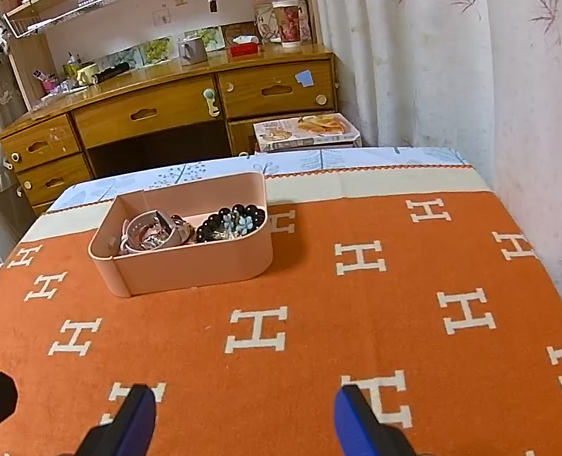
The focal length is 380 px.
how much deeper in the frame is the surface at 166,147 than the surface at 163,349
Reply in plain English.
The gap is 121.2 cm.

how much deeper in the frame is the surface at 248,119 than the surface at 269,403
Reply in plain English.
The gap is 89.1 cm.

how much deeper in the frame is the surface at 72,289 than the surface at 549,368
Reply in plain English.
The gap is 14.0 cm.

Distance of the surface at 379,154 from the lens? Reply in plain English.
53.1 cm, roughly.

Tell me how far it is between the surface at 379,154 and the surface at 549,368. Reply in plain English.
They're about 38.1 cm apart.

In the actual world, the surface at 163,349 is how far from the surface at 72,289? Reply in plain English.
The distance is about 15.8 cm.

